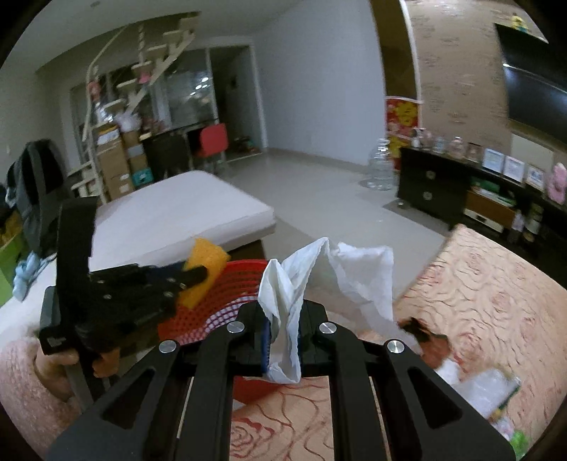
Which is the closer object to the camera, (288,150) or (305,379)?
(305,379)

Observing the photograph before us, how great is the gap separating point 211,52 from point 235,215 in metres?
3.841

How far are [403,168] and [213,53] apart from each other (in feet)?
12.194

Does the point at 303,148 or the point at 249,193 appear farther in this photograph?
the point at 303,148

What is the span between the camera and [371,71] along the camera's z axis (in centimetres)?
145.8

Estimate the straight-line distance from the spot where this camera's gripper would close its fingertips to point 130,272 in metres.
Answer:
0.163

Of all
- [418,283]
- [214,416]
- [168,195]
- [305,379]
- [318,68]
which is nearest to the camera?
[214,416]

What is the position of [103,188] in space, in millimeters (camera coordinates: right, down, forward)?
(-1899, -484, 1723)

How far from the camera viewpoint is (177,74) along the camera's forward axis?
2.456 metres

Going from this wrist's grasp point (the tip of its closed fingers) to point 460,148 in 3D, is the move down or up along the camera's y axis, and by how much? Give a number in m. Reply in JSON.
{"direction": "up", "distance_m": 0.542}

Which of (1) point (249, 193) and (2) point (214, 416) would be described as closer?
(2) point (214, 416)

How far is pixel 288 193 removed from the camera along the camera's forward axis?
6.067 ft

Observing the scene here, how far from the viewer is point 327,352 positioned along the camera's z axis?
0.072 metres

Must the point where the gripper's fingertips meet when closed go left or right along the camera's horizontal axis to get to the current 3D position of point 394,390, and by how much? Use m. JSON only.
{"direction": "right", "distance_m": 0.035}

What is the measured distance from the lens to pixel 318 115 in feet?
7.609

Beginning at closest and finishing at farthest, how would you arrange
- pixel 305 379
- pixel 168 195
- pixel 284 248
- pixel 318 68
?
pixel 305 379
pixel 168 195
pixel 284 248
pixel 318 68

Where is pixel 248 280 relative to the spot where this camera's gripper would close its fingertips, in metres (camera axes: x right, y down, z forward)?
(-0.056, 0.042, 0.230)

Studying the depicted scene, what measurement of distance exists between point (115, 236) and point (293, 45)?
2934 millimetres

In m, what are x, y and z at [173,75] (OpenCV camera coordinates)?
(-1.692, -2.459, 2.432)

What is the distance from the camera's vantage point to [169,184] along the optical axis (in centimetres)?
93.7

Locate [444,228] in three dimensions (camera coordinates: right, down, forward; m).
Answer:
(1.029, -0.029, 1.105)

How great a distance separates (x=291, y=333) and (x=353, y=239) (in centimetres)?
114.7

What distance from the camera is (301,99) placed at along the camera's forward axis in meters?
2.431

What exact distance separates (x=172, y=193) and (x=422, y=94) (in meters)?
1.838

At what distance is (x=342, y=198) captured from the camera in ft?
5.343

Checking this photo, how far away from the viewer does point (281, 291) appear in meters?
0.103

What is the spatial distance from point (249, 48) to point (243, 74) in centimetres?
56.3
